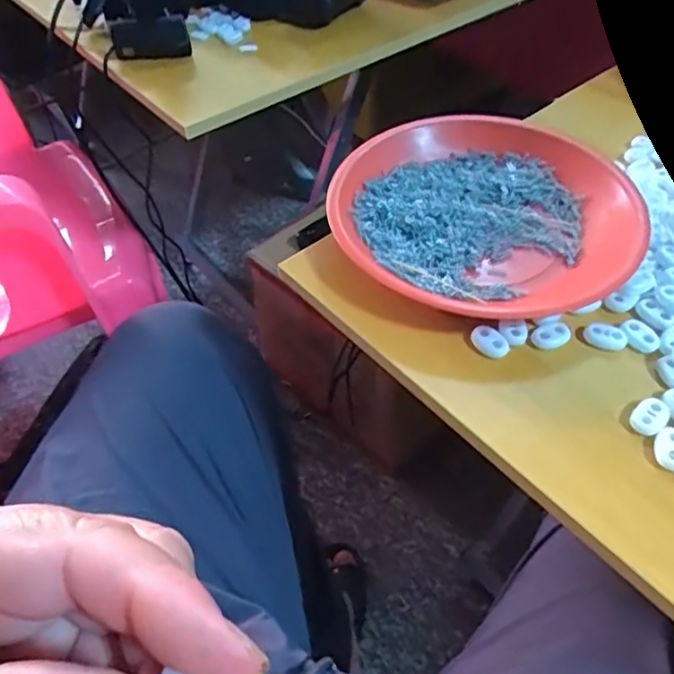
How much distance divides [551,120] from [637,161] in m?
0.09

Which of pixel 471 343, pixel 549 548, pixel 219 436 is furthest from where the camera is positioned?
pixel 219 436

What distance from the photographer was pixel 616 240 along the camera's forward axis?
0.34 m

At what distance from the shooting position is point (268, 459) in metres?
0.48

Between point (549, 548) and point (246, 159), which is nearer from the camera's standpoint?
point (549, 548)

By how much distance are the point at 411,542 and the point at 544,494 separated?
0.55 meters

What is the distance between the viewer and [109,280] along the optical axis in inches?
27.43

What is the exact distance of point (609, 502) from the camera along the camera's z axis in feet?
0.88

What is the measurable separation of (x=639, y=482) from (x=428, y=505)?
58.5 cm

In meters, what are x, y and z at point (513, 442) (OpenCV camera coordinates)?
(0.088, 0.053, 0.286)

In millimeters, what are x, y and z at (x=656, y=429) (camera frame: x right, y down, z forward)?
(157, 46, 281)

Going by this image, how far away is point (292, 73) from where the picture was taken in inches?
20.75

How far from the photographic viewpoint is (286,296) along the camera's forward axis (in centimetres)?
79.2

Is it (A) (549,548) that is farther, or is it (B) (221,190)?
(B) (221,190)

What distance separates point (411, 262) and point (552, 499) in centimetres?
15.5

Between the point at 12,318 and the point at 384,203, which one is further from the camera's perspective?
the point at 12,318

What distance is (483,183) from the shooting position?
1.303ft

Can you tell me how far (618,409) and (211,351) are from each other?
0.978ft

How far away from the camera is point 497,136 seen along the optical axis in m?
0.42

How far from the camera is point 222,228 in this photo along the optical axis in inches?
49.04

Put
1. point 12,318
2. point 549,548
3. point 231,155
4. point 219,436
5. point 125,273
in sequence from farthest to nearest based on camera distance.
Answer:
point 231,155, point 125,273, point 12,318, point 219,436, point 549,548

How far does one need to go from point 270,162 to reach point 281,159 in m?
0.03

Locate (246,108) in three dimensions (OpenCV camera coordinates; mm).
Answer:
(-79, -199, 499)
